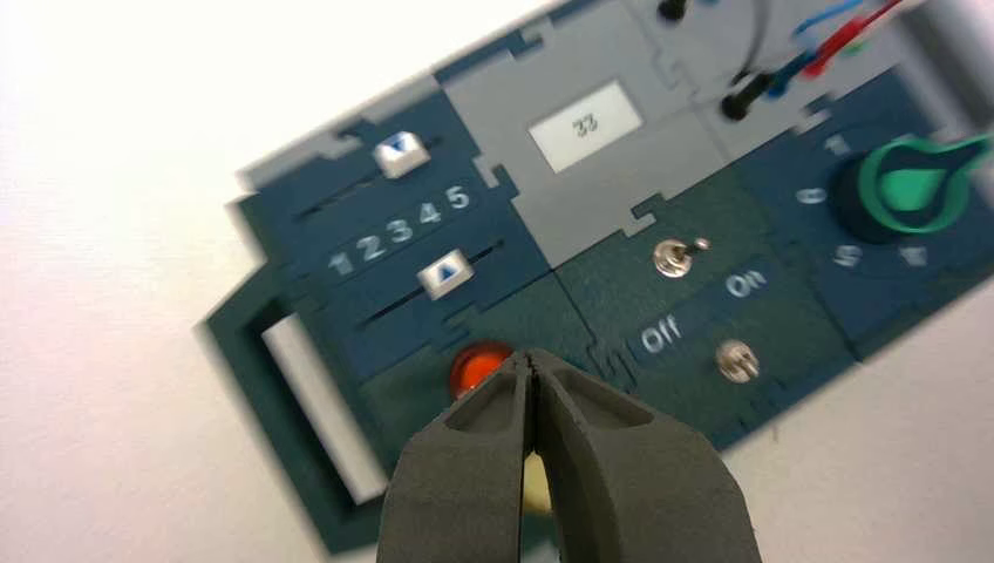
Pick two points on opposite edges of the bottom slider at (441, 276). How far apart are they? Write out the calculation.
Real size ≈ 2.2 cm
Opposite edges: (425, 288), (467, 260)
Size in the image = √((467 − 425)² + (288 − 260)²) = 50 px
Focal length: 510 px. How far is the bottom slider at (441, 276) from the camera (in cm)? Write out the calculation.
Distance = focal length × real size / size in the image = 510 × 2.2 / 50 = 22.4 cm
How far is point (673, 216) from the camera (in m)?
0.233
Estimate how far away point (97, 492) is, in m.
0.292
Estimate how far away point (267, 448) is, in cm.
21.6
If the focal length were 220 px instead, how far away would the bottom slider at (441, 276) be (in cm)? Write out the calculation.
Distance = focal length × real size / size in the image = 220 × 2.2 / 50 = 9.7 cm
